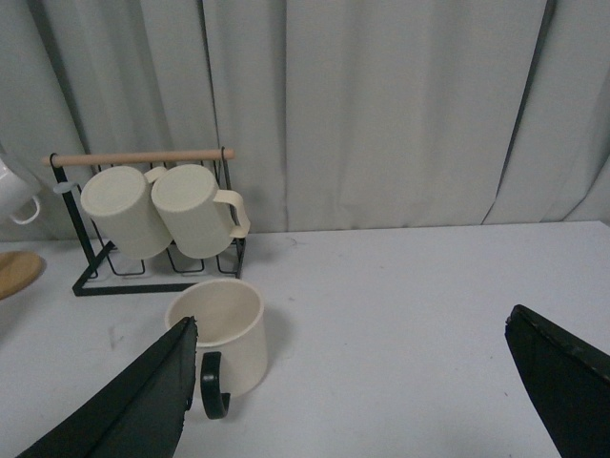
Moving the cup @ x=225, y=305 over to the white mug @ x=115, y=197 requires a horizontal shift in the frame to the left.
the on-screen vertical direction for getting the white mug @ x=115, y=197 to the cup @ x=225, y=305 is down
